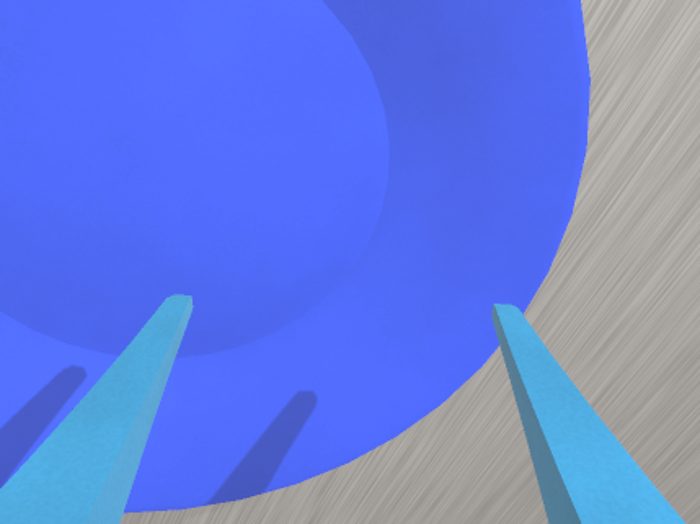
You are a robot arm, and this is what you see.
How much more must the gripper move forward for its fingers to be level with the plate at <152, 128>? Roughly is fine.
3 cm
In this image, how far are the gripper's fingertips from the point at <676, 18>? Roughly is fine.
12 cm
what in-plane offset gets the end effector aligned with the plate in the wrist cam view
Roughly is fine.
5 cm left, then 3 cm up
